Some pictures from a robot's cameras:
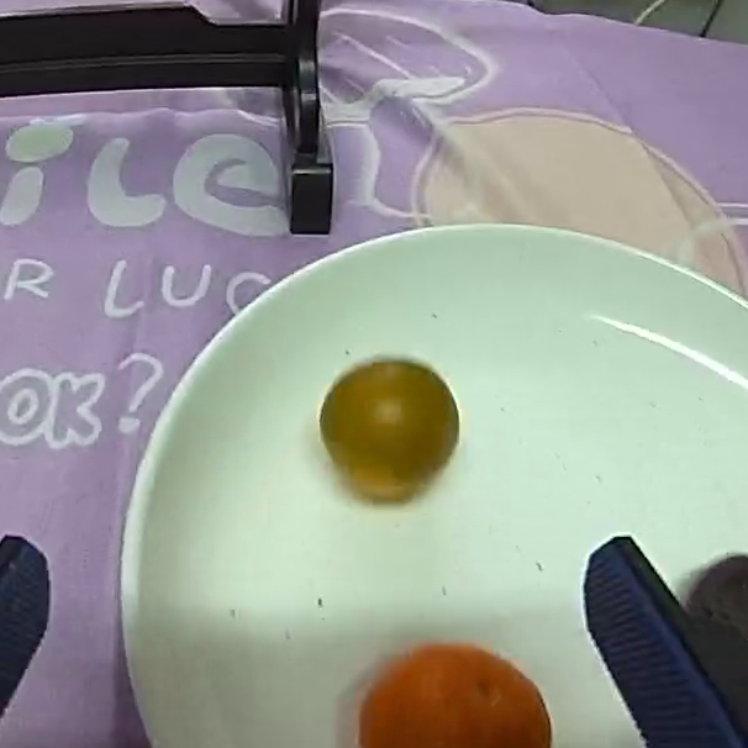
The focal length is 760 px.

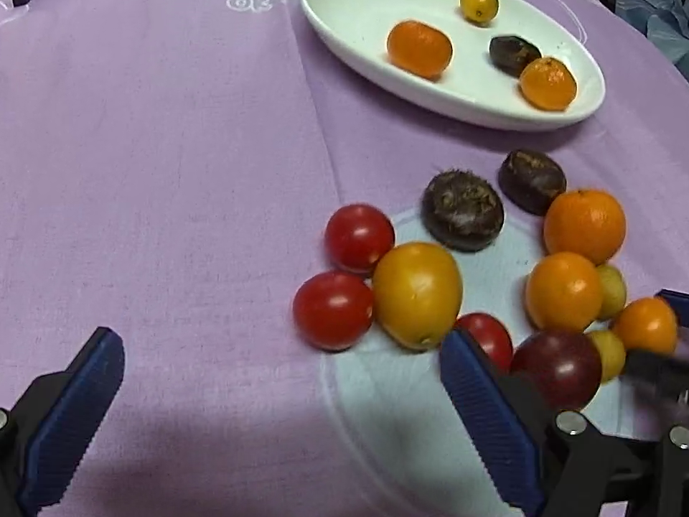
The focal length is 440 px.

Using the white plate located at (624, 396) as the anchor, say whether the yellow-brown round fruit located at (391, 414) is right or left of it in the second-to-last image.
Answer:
left
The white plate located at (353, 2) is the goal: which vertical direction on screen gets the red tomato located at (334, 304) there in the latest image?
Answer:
up
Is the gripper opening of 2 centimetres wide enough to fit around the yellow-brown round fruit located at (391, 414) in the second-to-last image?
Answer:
no
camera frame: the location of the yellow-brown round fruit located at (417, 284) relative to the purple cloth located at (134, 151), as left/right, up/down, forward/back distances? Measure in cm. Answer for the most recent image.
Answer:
right 13 centimetres, then down 6 centimetres, then back 7 centimetres
